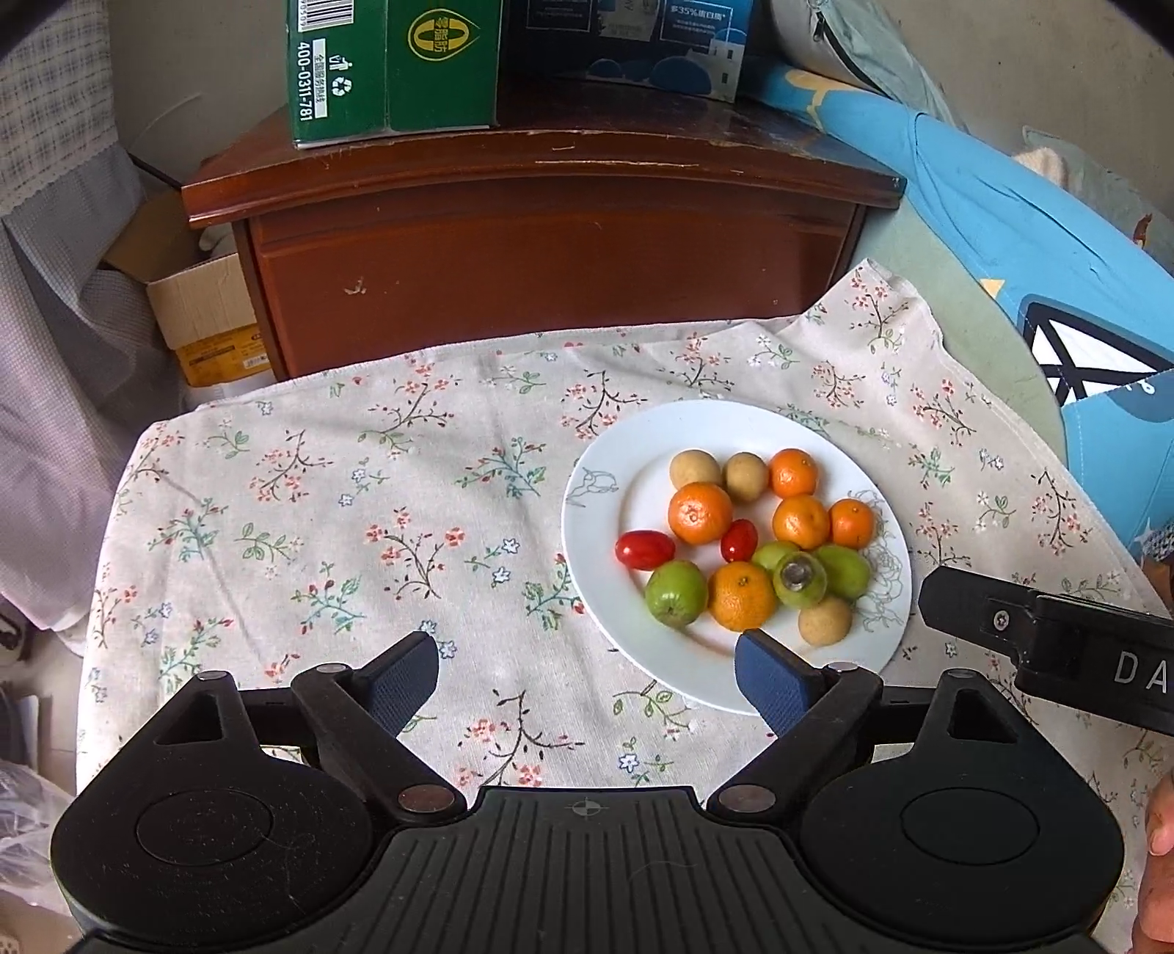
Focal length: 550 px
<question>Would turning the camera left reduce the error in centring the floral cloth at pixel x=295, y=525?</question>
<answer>yes</answer>
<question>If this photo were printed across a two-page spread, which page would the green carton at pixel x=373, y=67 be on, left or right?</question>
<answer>left</answer>
